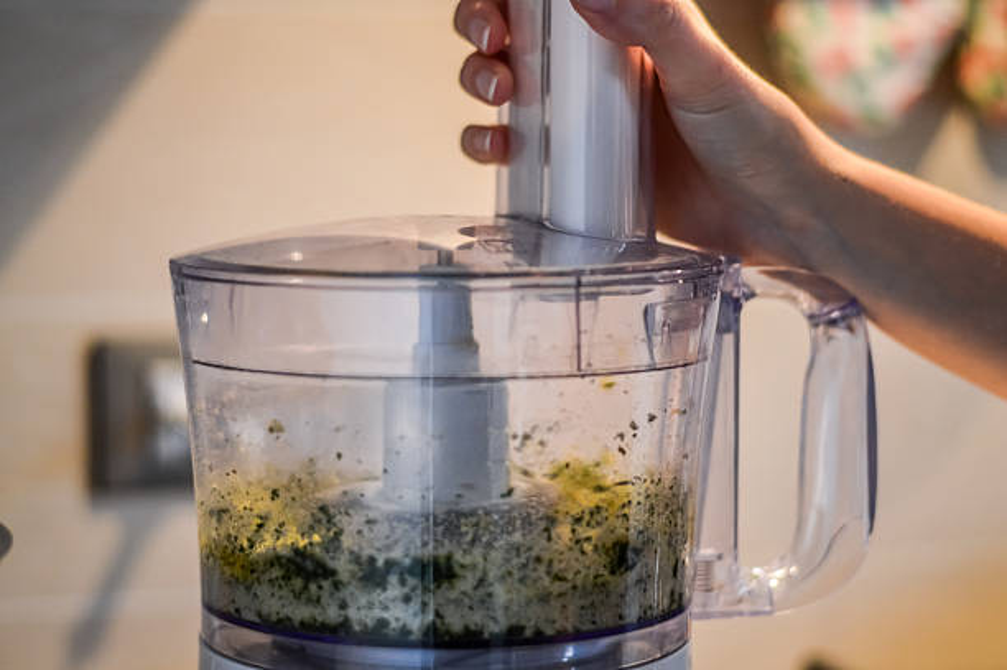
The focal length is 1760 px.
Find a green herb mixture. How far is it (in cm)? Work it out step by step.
Pixel: (446, 558)
Edges: (203, 558), (683, 555)
Size in the image = sqrt((683 - 203)^2 + (558 - 555)^2) = 480 px
Real size: about 16.0 cm
Distance from the camera = focal length * real size / size in the image = 1760 * 16.0 / 480 = 58.7 cm
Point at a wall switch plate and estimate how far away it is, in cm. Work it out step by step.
Pixel: (137, 417)
Edges: (132, 343), (143, 488)
Size in the image = sqrt((143 - 132)^2 + (488 - 343)^2) = 145 px
Real size: about 7.6 cm
Distance from the camera = focal length * real size / size in the image = 1760 * 7.6 / 145 = 92.2 cm
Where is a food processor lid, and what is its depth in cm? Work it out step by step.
Pixel: (435, 251)
Edges: (173, 260), (721, 260)
Size in the image = 721 - 173 = 548 px
Real size: about 18.7 cm
Distance from the camera = focal length * real size / size in the image = 1760 * 18.7 / 548 = 60.1 cm
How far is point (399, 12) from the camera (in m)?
0.94
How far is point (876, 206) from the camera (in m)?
0.78
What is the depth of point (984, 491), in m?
1.14
